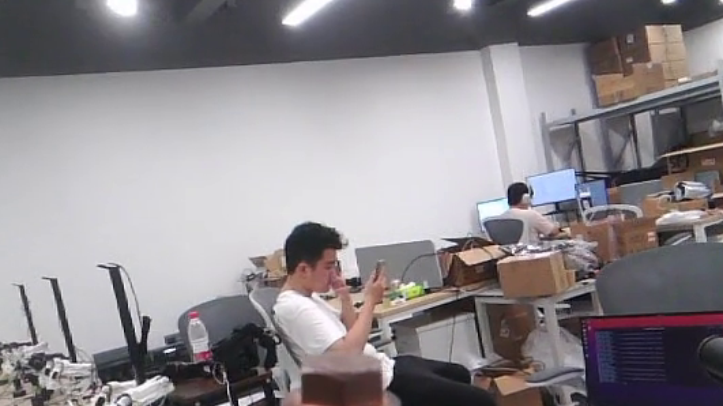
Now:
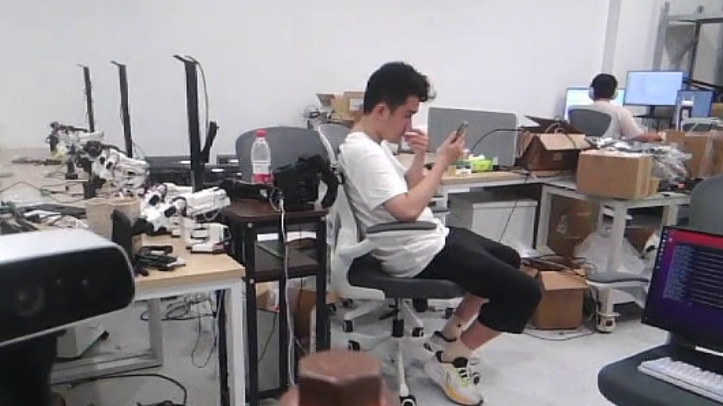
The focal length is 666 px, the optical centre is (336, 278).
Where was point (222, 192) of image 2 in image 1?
[165, 379]
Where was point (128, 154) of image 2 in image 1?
[72, 359]
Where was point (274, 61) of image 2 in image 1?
[202, 239]
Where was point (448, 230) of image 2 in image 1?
[394, 361]
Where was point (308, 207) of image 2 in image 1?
[251, 374]
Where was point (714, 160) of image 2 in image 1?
[619, 242]
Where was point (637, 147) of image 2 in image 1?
[547, 246]
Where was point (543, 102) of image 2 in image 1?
[461, 219]
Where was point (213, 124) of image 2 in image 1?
[145, 318]
